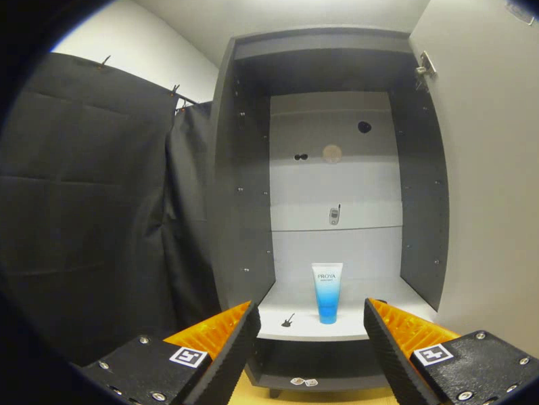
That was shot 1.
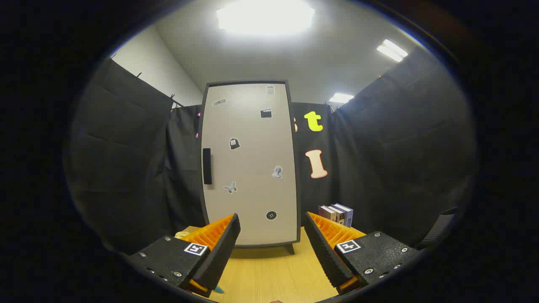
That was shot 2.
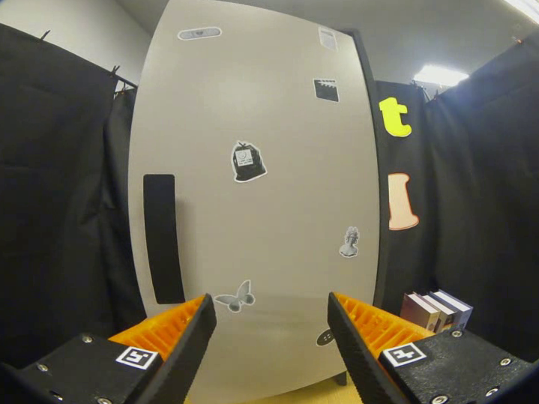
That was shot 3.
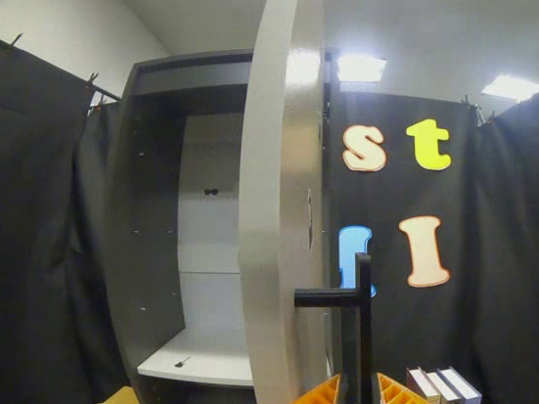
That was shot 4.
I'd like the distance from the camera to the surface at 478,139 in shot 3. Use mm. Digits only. 1000
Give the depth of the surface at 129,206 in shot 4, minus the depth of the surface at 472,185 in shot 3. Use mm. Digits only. -842
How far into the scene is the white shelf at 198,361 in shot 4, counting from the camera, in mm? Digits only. 190
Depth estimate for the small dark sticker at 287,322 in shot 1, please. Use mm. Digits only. 353
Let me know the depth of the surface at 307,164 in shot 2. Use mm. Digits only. 1484
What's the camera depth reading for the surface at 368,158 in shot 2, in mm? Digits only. 1125
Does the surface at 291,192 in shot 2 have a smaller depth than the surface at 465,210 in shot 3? yep
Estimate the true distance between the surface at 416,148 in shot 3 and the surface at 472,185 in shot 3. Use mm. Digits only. 524
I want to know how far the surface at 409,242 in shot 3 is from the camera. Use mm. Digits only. 1242
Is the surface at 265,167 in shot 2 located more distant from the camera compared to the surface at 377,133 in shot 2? nope
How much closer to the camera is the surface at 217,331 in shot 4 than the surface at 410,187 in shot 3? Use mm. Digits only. 1099
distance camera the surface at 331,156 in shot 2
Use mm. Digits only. 1545
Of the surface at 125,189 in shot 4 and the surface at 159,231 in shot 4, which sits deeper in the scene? surface at 159,231 in shot 4
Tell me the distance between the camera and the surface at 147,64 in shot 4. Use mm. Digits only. 205
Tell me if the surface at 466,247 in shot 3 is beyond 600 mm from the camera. yep
